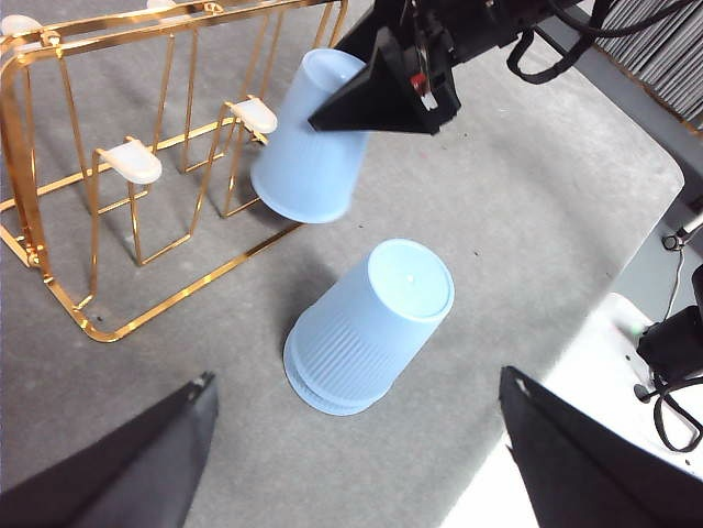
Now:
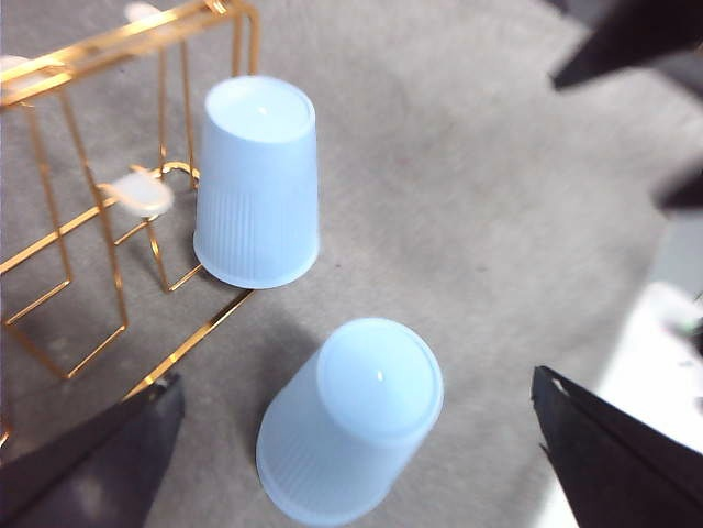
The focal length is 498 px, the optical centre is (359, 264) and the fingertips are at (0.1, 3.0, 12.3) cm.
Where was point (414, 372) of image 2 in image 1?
[435, 280]
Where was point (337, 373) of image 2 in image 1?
[381, 270]
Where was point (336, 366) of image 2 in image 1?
[380, 266]
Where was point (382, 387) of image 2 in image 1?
[412, 286]
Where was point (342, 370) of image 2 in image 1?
[384, 269]
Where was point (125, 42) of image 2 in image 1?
[242, 5]
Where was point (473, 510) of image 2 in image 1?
[446, 428]
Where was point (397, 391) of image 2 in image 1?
[422, 290]
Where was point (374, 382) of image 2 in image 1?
[406, 282]
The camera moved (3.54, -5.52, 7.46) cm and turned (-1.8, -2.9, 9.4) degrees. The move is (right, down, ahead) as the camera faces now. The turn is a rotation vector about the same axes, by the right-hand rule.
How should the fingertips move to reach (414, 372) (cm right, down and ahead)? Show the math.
In image 1: (435, 280)
Lens distortion: small
Corrected for the turn = (435, 280) rotated by (1.8, 2.9, -9.4) degrees = (461, 250)
Shift in y = 250 - 372 = -122 px
Pixels from centre = 250 - 264 = -14 px
Depth = (focal length · move down - pixels from centre · move ahead) / shift = (498 · (-5.52) - (-14) · 7.46) / (-122) = (-2748.96 - (-104.44)) / (-122) = -2644.52 / (-122) = 21.7 cm
Right of the camera = (x - centre x) · depth / focal length = (414 - 359) · 21.7 / 498 = 2.4 cm
Down from the camera = (y - centre y) · depth / focal length = (372 - 264) · 21.7 / 498 = 4.7 cm
From the fingertips = (right, down, depth) - fingertips = (2.4, 4.7, 21.7) - (0.1, 3.0, 12.3) = (2.3, 1.7, 9.4) cm
Between the fingers? no
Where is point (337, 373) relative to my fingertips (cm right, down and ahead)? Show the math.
In image 1: (381, 270)
Lens distortion: small
Corrected for the turn = (381, 270) rotated by (1.8, 2.9, -9.4) degrees = (406, 249)
Shift in y = 249 - 373 = -124 px
Pixels from centre = 249 - 264 = -15 px
Depth = (focal length · move down - pixels from centre · move ahead) / shift = (498 · (-5.52) - (-15) · 7.46) / (-124) = (-2748.96 - (-111.9)) / (-124) = -2637.06 / (-124) = 21.3 cm
Right of the camera = (x - centre x) · depth / focal length = (337 - 359) · 21.3 / 498 = -0.9 cm
Down from the camera = (y - centre y) · depth / focal length = (373 - 264) · 21.3 / 498 = 4.7 cm
From the fingertips = (right, down, depth) - fingertips = (-0.9, 4.7, 21.3) - (0.1, 3.0, 12.3) = (-1.0, 1.7, 9.0) cm
Between the fingers? no
